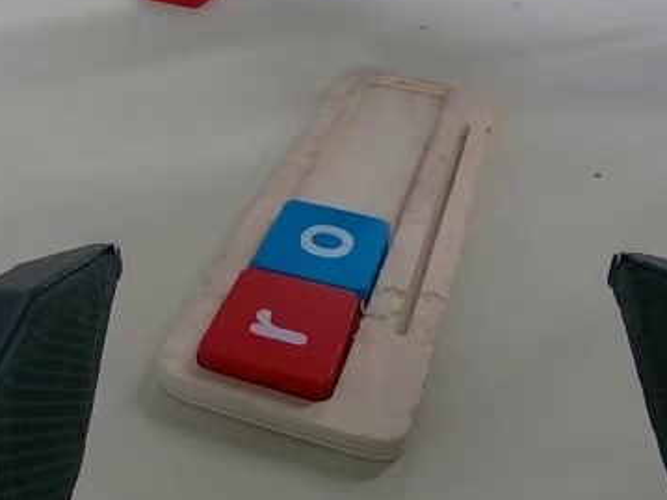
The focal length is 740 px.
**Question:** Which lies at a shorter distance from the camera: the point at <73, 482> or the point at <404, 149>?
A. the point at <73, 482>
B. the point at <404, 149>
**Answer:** A

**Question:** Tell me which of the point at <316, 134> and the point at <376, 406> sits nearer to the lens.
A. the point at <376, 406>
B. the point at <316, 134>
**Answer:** A

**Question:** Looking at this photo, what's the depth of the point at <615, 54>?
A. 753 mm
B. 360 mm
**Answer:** B

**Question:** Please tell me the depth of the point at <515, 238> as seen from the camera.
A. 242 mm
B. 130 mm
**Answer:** A

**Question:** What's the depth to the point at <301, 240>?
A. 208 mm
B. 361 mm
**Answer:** A

